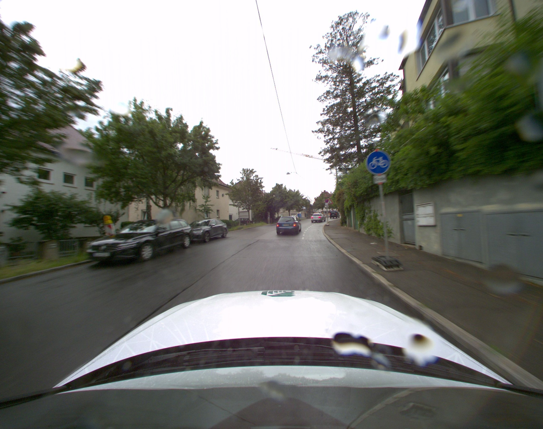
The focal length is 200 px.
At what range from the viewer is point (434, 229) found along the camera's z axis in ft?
20.6

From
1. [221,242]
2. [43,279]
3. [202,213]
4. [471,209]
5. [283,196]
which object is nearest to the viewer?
[471,209]

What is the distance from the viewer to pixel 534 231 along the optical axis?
3644mm

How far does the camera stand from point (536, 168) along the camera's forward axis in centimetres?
360

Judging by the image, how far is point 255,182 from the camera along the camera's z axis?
90.7ft

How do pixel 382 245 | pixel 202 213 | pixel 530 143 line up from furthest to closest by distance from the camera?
pixel 202 213 > pixel 382 245 > pixel 530 143

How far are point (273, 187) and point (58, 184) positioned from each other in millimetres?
31130

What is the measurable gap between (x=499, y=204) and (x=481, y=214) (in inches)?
19.0

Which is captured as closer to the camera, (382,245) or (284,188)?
(382,245)

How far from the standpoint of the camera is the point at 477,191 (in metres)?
4.76

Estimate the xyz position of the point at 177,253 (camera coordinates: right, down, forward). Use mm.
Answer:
(-4010, 1649, 8347)

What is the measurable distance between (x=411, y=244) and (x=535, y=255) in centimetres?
404

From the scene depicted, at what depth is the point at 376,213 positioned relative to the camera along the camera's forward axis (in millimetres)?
10895

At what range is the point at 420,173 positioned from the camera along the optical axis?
256 inches

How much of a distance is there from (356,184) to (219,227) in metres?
9.30

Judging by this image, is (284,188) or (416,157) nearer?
(416,157)

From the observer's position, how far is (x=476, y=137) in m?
4.19

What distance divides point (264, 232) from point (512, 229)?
14.5 meters

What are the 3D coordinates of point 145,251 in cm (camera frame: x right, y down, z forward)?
(-458, 132, 718)

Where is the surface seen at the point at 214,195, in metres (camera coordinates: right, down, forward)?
(-9.02, -2.65, 30.28)

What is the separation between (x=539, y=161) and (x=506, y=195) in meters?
0.78

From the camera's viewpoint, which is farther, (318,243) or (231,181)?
(231,181)

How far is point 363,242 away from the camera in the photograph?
929 centimetres
